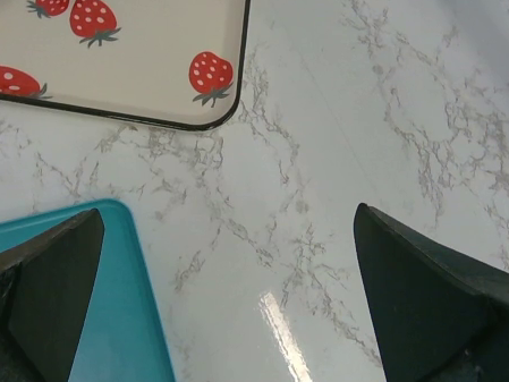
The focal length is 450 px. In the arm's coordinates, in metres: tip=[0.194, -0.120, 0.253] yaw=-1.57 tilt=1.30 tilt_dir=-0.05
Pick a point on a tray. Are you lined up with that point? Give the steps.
Tray: at (144, 77)
Going straight down, the gripper lands at: (178, 302)
Error right in the image ≈ -0.044 m
Error up in the image ≈ 0.213 m
Image right, in the arm's axes = (cos(yaw), sin(yaw)) = (cos(-1.57), sin(-1.57)) = (0.001, -1.000)
Image up, in the arm's axes = (-sin(yaw), cos(yaw)) = (1.000, 0.001)
Move = error right · image right + error up · image up = -0.044 · (0.001, -1.000) + 0.213 · (1.000, 0.001) = (0.213, 0.044) m
Goal = tip + move = (0.194, -0.120) + (0.213, 0.044) = (0.407, -0.076) m
Distance to move = √(0.213² + 0.044²) = 0.217 m
Lined up (within 0.02 m)? 0.217 ≥ 0.02, so no
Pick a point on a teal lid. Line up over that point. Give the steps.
Teal lid: at (107, 345)
Going straight down, the gripper lands at: (178, 302)
Error right in the image ≈ -0.055 m
Error up in the image ≈ -0.033 m
Image right, in the arm's axes = (cos(yaw), sin(yaw)) = (cos(-1.57), sin(-1.57)) = (0.001, -1.000)
Image up, in the arm's axes = (-sin(yaw), cos(yaw)) = (1.000, 0.001)
Move = error right · image right + error up · image up = -0.055 · (0.001, -1.000) + (-0.033) · (1.000, 0.001) = (-0.033, 0.055) m
Goal = tip + move = (0.194, -0.120) + (-0.033, 0.055) = (0.161, -0.065) m
Distance to move = √((-0.033)² + 0.055²) = 0.064 m
Lined up before the move (within 0.02 m)? 0.064 ≥ 0.02, so no
